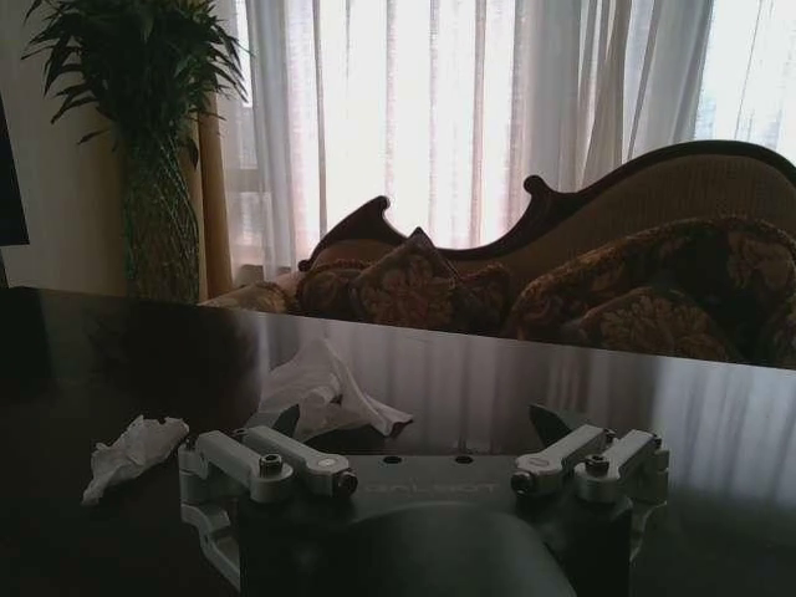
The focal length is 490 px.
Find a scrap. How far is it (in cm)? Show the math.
Location: (131, 452)
Edges: (118, 439), (141, 474)
Apparent size = sqrt((141 - 118)^2 + (474 - 439)^2) = 42 px
True size ≈ 2.4 cm
Depth = focal length * true size / apparent size = 490 * 2.4 / 42 = 28.0 cm
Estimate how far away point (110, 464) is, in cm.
26.4
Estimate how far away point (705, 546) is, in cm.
21.7
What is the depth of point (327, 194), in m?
2.515
